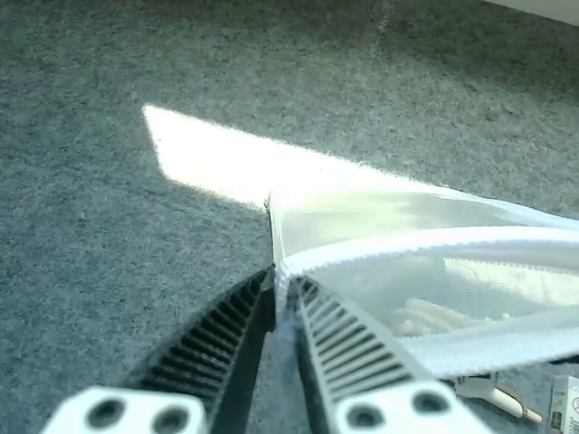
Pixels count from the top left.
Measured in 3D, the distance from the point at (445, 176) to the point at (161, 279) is 23.3 centimeters.
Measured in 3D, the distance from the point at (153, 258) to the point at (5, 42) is 24.0 centimeters.
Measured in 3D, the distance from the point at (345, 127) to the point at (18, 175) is 25.5 centimeters.
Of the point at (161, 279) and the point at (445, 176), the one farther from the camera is the point at (445, 176).
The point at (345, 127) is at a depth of 34.2 centimeters.
